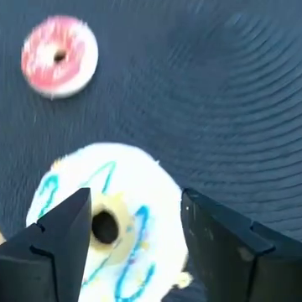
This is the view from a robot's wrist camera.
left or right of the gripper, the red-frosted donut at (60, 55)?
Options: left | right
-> left
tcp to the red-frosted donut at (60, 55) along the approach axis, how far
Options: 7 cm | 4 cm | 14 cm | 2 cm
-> 7 cm
